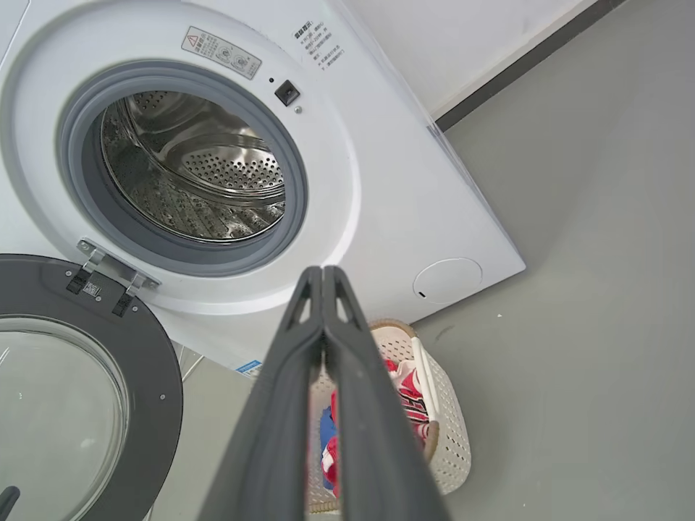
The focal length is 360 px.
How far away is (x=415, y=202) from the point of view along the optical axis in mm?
498

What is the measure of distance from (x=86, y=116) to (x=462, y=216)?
511 mm

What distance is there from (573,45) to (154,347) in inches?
45.35

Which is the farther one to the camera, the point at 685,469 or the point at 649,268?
the point at 649,268

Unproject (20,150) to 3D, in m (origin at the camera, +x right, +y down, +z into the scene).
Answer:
(-0.432, -0.145, 0.426)

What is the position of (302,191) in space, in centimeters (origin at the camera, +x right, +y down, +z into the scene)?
(-6.3, -9.7, 49.4)

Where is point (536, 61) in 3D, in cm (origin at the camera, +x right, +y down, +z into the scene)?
(48.5, -51.4, 94.1)

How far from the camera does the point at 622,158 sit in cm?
64.5

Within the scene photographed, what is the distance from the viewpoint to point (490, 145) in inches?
35.22

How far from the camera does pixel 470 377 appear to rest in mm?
594

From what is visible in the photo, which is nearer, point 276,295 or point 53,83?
point 53,83

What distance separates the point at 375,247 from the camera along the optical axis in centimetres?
55.0

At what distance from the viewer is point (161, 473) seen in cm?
53.8

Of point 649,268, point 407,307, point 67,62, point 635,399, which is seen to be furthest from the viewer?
point 407,307

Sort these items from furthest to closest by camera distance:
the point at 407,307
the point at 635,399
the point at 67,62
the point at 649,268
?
the point at 407,307, the point at 649,268, the point at 635,399, the point at 67,62

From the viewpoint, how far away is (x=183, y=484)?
3.043 feet

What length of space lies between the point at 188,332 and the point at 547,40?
1087 millimetres

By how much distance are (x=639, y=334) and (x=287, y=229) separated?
0.49m

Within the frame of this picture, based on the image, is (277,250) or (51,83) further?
(277,250)

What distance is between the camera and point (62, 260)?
1.660ft

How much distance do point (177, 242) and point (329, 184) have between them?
0.31 meters

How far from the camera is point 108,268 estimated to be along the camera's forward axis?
553mm

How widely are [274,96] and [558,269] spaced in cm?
51.1
